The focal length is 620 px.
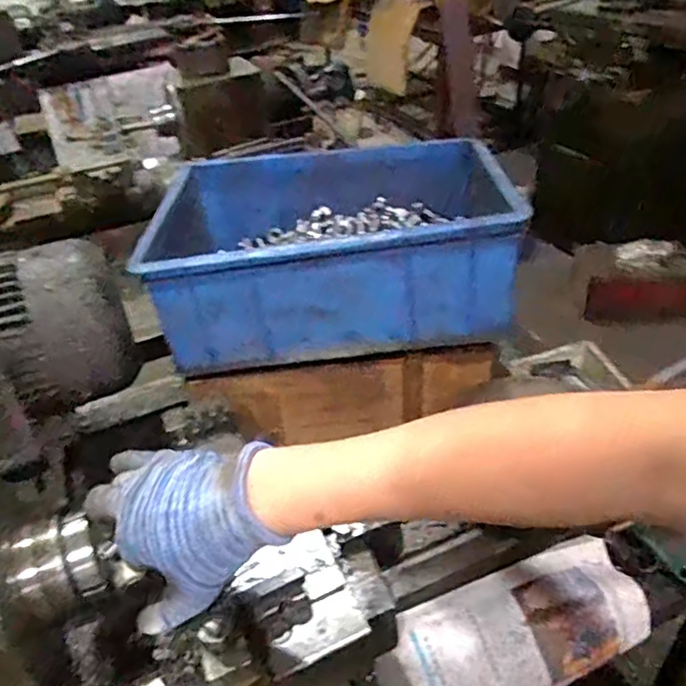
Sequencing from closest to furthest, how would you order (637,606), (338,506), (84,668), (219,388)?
(338,506)
(84,668)
(637,606)
(219,388)

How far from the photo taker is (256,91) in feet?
4.173

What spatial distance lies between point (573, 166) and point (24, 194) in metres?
1.875

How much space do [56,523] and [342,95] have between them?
4.126 feet

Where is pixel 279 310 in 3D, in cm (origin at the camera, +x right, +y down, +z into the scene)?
(-6.7, -3.4, 65.2)

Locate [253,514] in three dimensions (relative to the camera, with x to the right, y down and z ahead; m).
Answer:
(-0.051, 0.097, 0.349)

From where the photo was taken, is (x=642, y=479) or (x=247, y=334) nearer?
(x=642, y=479)

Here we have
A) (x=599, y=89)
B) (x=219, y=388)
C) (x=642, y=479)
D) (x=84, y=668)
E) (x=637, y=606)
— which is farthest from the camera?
(x=599, y=89)

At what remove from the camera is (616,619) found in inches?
23.43

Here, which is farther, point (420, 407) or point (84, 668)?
point (420, 407)

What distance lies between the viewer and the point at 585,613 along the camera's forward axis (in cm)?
59.3

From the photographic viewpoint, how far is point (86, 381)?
2.331 ft

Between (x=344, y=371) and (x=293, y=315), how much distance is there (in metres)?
0.097

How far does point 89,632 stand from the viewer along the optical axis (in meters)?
0.532

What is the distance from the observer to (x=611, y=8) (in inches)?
84.87

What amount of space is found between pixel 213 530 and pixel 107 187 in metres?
1.001

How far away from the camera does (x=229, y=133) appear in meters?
1.315

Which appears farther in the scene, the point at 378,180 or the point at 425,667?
the point at 378,180

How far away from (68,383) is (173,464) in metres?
0.373

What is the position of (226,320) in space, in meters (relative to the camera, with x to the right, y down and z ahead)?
(-0.124, -0.024, 0.657)

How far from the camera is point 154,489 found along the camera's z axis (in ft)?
1.235

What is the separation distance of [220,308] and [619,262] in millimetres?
1923

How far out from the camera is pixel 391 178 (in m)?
0.898
